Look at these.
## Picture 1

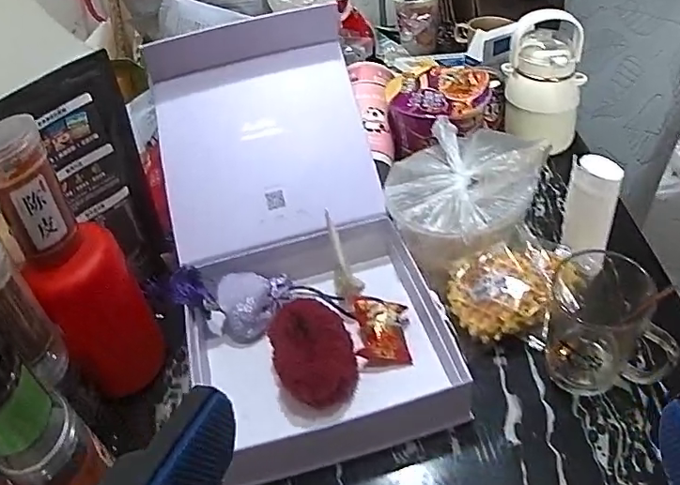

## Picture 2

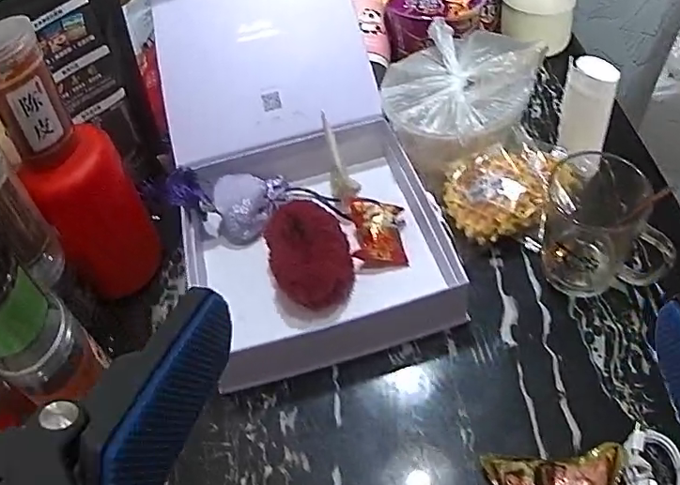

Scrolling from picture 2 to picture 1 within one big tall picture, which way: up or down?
up
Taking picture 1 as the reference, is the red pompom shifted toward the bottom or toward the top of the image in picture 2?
toward the top
